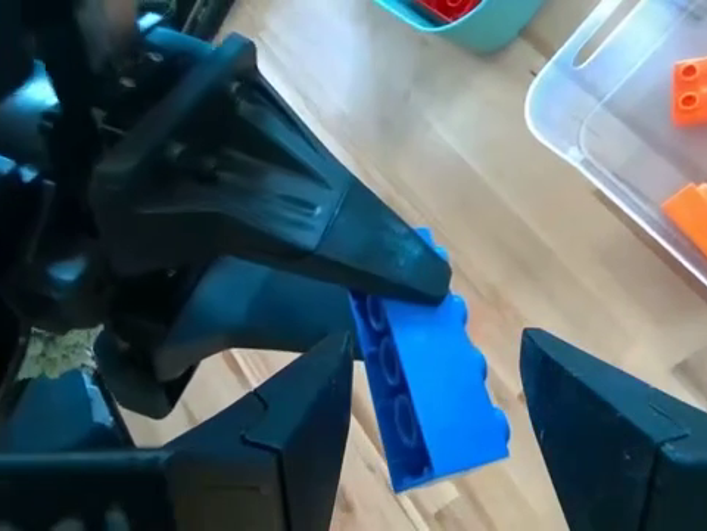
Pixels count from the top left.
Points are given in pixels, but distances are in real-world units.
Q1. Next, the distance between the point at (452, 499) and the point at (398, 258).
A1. Close to 0.311 m.

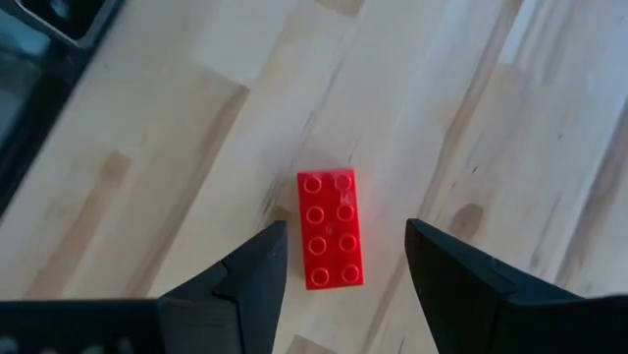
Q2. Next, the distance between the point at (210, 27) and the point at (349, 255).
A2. Close to 0.166 m.

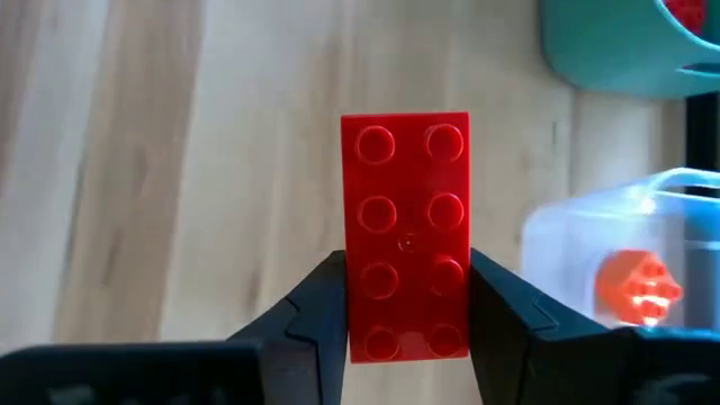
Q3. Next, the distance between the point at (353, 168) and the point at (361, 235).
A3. Close to 0.016 m.

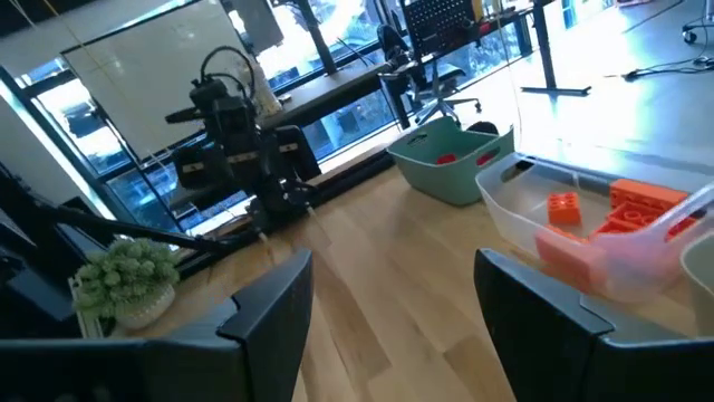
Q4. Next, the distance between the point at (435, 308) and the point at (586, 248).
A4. Close to 0.160 m.

